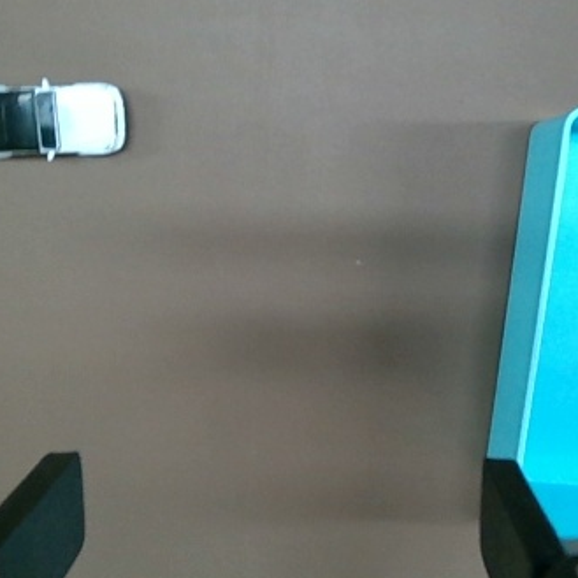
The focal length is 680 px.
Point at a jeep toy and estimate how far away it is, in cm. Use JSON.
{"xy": [30, 123], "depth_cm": 49.1}
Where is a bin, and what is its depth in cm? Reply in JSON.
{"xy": [533, 297], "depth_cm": 46.4}
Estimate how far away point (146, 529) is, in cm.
57.0
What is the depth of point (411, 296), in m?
0.542
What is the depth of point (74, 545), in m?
0.144
